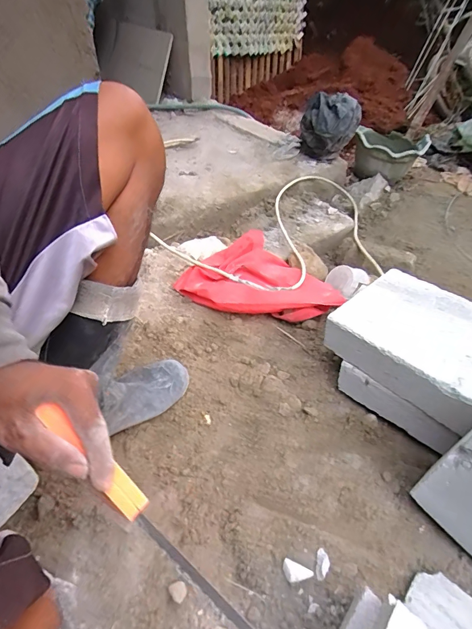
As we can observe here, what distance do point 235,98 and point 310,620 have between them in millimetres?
2242

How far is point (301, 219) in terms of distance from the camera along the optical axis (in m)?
1.15

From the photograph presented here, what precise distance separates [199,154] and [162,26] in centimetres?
72.8

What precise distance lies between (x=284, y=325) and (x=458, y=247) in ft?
2.05

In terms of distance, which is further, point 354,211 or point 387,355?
point 354,211

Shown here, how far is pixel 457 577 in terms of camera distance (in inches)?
18.82

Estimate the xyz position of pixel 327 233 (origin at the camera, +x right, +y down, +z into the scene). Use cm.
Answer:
(26.7, -23.6, 110.4)

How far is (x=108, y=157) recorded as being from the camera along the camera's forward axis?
0.43m

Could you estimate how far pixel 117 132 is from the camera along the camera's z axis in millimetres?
426

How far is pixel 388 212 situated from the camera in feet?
3.94

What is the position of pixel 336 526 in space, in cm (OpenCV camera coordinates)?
(13.9, 29.1, 52.2)

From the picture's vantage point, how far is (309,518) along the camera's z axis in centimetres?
52.8

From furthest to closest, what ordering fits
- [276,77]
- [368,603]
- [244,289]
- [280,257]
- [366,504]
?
[276,77] → [280,257] → [244,289] → [366,504] → [368,603]

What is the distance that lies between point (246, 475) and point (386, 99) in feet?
5.83

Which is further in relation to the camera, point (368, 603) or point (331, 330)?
point (331, 330)

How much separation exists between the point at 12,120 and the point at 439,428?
2.769 ft

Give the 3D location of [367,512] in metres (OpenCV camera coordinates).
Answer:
(0.185, 0.279, 0.535)

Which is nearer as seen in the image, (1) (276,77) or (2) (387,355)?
(2) (387,355)

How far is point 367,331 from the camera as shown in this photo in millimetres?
599

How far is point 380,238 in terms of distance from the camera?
1160mm

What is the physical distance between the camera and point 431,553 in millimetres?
502

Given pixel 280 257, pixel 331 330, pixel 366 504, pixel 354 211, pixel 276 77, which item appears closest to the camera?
pixel 366 504

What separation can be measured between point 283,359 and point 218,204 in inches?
20.55
